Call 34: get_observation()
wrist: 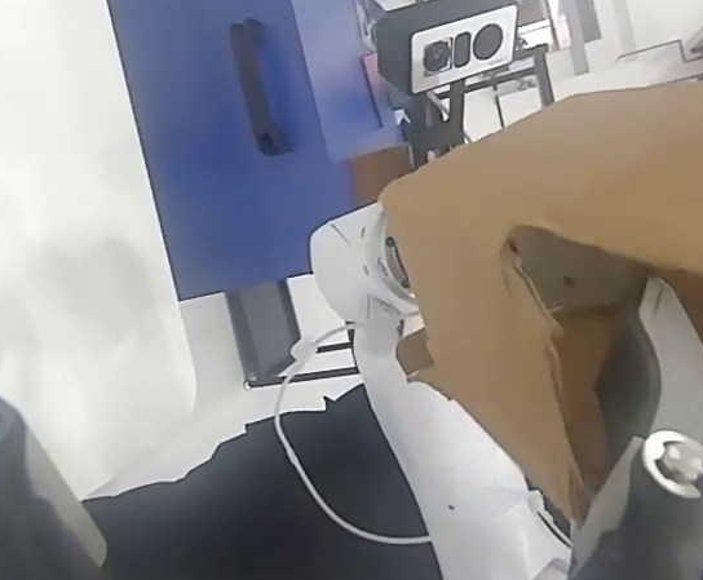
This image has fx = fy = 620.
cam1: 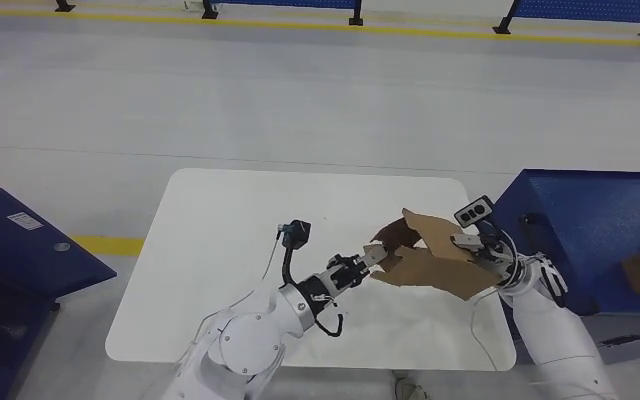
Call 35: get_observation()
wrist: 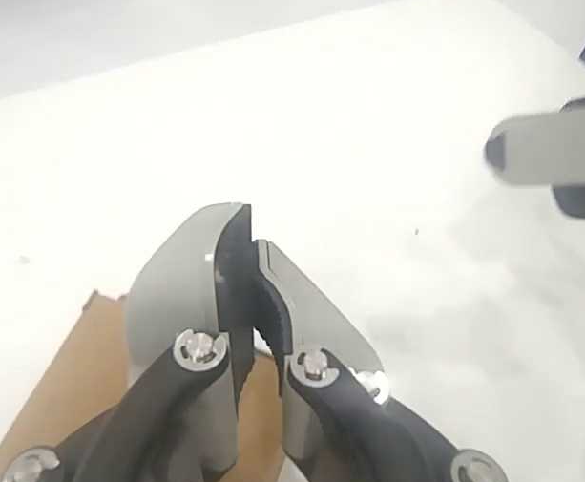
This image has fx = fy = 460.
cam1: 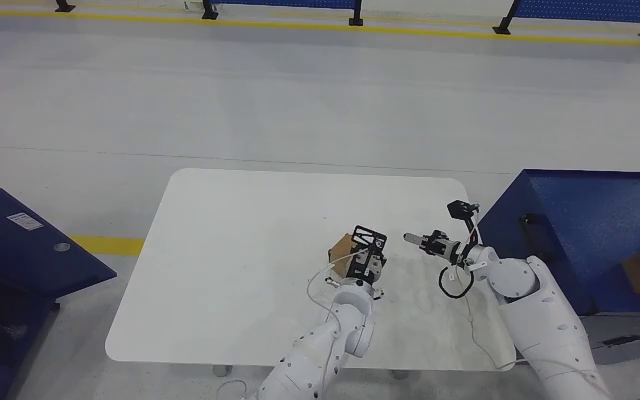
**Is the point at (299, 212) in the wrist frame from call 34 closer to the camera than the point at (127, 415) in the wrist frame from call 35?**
No.

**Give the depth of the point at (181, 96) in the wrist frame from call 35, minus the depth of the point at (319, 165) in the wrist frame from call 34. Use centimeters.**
-27.2 cm.

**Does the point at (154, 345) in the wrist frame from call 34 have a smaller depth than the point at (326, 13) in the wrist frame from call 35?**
Yes.

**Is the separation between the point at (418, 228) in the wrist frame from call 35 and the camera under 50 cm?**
Yes.

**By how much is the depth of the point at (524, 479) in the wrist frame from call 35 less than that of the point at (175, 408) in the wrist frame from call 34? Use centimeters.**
35.8 cm.

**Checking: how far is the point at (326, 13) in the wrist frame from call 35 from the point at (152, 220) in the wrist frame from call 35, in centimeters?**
168.0 cm.

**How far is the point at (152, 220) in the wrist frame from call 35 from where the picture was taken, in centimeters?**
30.4 cm.

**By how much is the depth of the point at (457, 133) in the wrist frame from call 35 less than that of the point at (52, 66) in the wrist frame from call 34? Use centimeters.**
13.6 cm.

